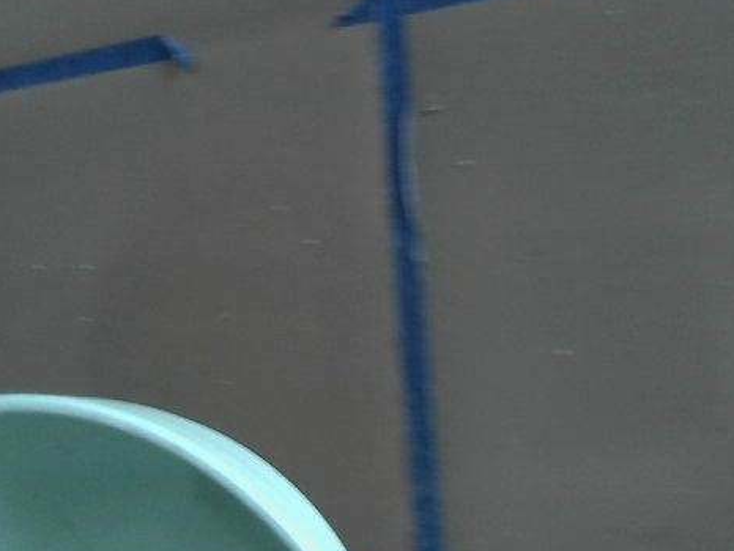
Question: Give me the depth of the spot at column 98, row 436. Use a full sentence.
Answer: The camera sees the spot at column 98, row 436 at a depth of 0.178 m.

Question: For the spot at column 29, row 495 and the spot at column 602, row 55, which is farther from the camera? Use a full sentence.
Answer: Comparing the spot at column 29, row 495 with the spot at column 602, row 55, the object at greater depth is the spot at column 602, row 55.

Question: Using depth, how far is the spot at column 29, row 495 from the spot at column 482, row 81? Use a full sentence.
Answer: The direct distance between the spot at column 29, row 495 and the spot at column 482, row 81 works out to 0.179 m.

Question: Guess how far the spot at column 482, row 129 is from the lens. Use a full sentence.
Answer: The depth at the spot at column 482, row 129 is 0.235 m.

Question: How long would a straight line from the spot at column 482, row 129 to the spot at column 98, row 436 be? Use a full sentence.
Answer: The 3D distance between the spot at column 482, row 129 and the spot at column 98, row 436 comes to 0.146 m.

